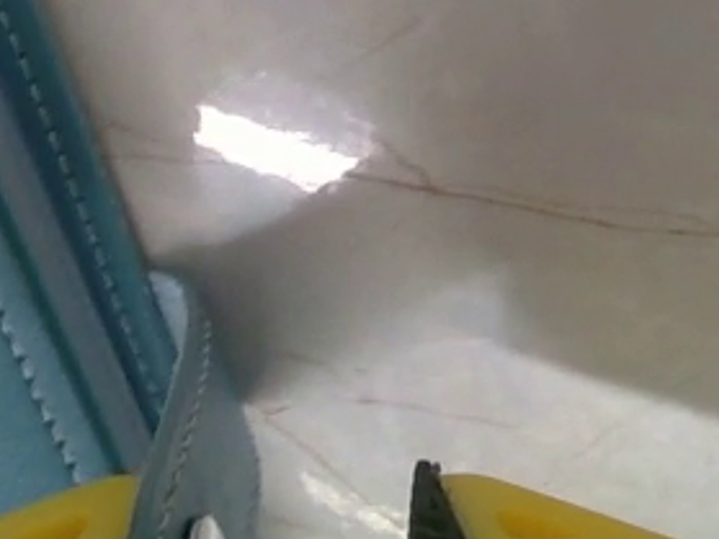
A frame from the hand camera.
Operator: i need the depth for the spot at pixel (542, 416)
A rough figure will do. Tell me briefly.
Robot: It's about 11 centimeters away.
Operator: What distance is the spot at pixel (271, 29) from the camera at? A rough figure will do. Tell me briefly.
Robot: Its depth is about 10 centimeters.
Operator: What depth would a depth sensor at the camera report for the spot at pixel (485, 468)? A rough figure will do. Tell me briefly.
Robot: Maybe 12 centimeters.
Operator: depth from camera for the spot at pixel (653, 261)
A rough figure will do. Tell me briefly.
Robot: I'd estimate 10 centimeters.
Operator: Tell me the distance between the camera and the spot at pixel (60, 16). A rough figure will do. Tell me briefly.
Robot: The spot at pixel (60, 16) sits about 11 centimeters away.
